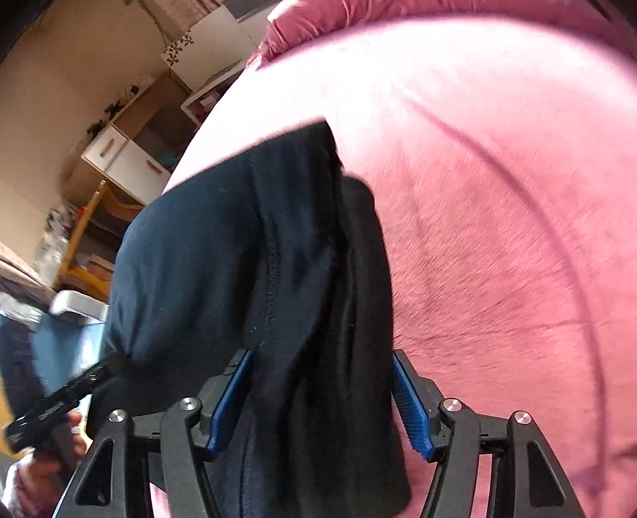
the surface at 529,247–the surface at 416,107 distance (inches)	7.7
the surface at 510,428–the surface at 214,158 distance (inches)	18.4
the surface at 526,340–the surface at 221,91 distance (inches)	76.5
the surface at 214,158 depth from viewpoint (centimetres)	38.8
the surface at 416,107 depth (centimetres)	23.3
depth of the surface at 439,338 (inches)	4.9
